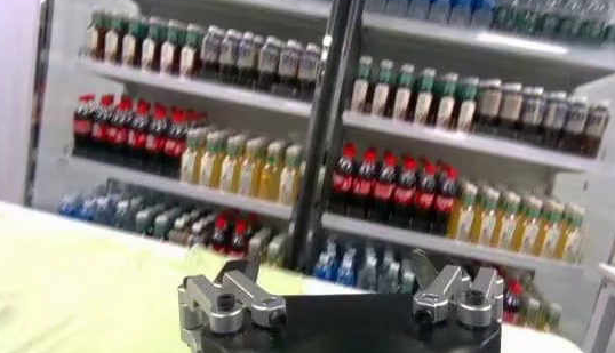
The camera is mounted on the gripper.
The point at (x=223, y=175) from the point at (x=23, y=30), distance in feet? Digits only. 6.1
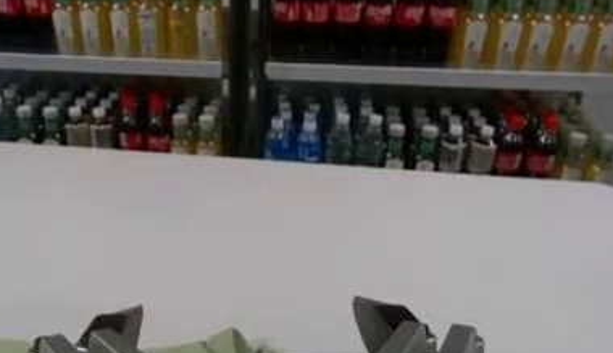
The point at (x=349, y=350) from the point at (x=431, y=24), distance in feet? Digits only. 3.5
